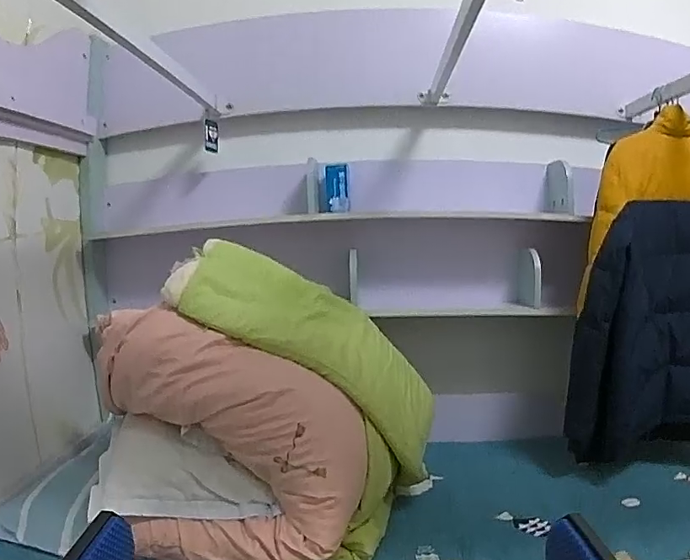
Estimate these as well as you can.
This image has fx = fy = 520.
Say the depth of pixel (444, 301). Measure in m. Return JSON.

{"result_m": 1.33}

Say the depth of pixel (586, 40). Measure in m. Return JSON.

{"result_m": 1.25}

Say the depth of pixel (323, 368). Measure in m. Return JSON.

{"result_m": 0.91}

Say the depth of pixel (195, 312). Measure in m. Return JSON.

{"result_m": 0.90}

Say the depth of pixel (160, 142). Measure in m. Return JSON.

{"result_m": 1.38}

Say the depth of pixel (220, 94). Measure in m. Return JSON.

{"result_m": 1.33}

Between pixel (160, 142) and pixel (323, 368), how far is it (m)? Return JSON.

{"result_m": 0.88}

